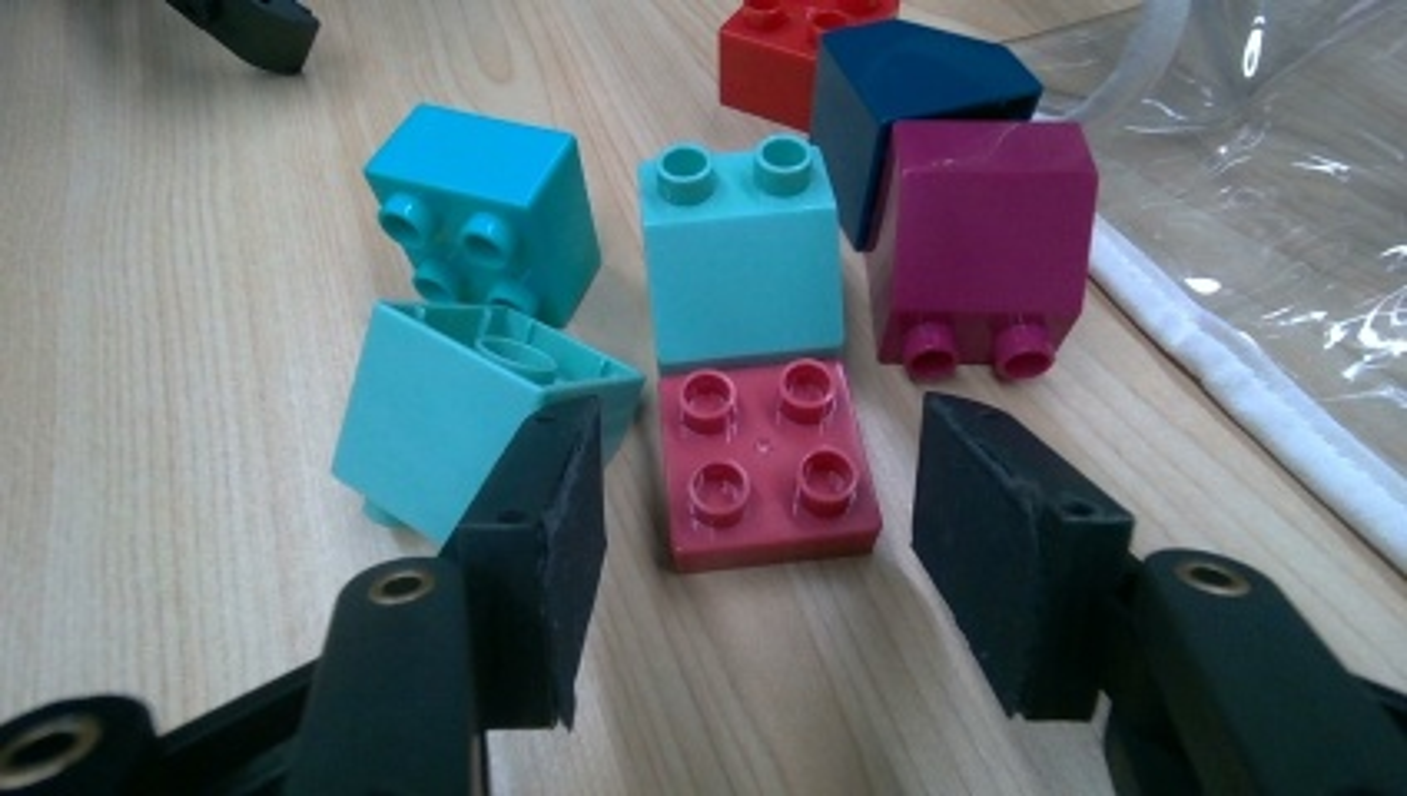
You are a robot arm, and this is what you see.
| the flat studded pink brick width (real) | 31 mm |
